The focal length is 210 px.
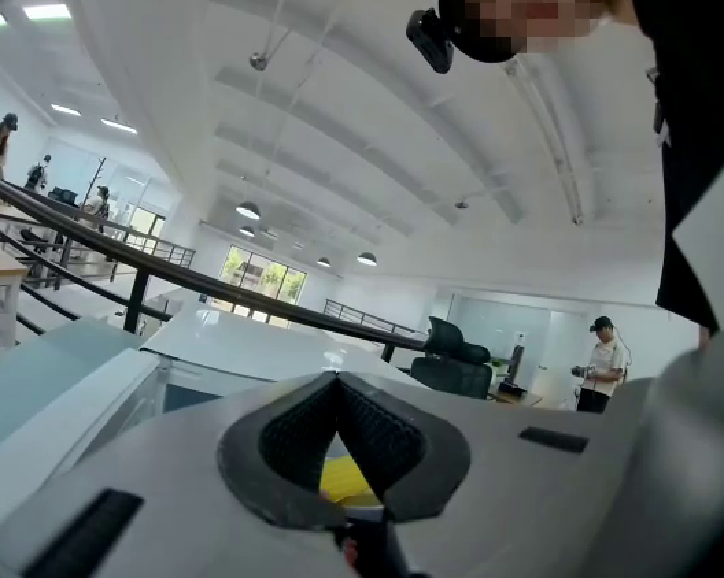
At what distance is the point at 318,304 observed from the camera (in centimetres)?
607.6

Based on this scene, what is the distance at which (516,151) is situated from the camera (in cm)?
217.3

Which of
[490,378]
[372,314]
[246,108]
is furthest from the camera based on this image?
[372,314]

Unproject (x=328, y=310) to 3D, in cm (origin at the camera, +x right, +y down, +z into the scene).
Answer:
(-99.2, 64.1, 609.0)

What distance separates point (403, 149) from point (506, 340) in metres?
4.773

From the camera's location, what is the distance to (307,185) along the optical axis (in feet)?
14.220

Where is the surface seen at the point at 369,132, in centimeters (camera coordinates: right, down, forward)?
(17.5, -250.8, 281.2)

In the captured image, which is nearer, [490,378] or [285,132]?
[490,378]

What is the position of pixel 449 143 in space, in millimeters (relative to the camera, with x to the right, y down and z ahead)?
(1208, -1916, 2316)

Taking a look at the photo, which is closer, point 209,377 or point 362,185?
point 209,377

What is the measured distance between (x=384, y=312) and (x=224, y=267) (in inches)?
177.02

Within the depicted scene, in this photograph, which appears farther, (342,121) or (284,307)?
(342,121)

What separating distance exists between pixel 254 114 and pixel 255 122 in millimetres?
203

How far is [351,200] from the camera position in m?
4.516

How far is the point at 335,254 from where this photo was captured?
6115mm

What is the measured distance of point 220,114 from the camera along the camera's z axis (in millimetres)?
2530

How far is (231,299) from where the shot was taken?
78.0 cm

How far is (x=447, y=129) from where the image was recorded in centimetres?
222.8

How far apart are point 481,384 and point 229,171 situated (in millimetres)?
5997

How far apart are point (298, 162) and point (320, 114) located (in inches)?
53.20

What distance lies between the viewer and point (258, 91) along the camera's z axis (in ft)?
6.621

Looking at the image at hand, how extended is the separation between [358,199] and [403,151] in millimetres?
1770

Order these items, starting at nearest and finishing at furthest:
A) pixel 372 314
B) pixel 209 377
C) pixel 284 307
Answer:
1. pixel 209 377
2. pixel 284 307
3. pixel 372 314
